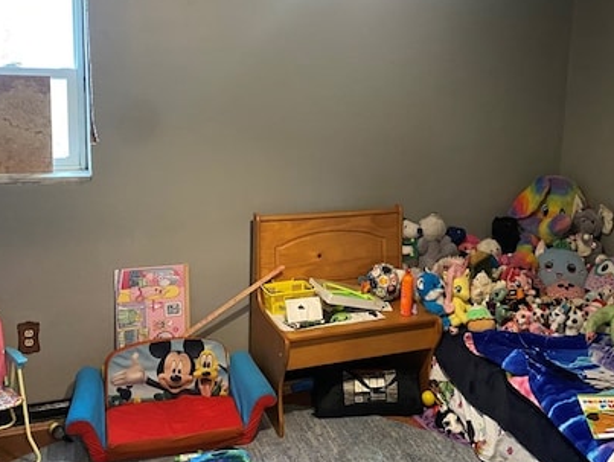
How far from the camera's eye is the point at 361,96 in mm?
3266

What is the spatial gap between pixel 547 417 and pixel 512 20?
6.73 ft

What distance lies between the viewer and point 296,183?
3249 mm

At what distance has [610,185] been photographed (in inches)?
137

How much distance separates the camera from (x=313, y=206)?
3307 mm

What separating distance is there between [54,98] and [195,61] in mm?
599

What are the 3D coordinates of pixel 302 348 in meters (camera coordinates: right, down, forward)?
(-0.02, 0.48, 2.89)

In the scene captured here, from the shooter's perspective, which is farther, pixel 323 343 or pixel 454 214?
pixel 454 214

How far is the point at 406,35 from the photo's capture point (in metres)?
3.27

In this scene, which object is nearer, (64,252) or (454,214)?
(64,252)

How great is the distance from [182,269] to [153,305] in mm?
203

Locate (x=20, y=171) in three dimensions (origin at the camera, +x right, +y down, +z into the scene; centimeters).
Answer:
(-116, -25, 287)

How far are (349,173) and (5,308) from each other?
1611 mm

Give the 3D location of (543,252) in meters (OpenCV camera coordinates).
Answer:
(1.22, 0.11, 3.46)

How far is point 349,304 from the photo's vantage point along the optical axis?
10.1 ft

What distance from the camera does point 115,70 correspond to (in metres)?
2.86

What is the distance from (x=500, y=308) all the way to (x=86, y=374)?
183 centimetres

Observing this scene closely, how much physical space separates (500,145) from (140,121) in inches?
73.7

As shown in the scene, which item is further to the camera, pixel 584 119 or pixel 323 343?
pixel 584 119

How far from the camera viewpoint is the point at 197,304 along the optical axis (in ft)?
10.6

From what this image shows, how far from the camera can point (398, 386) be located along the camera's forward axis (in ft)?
10.3
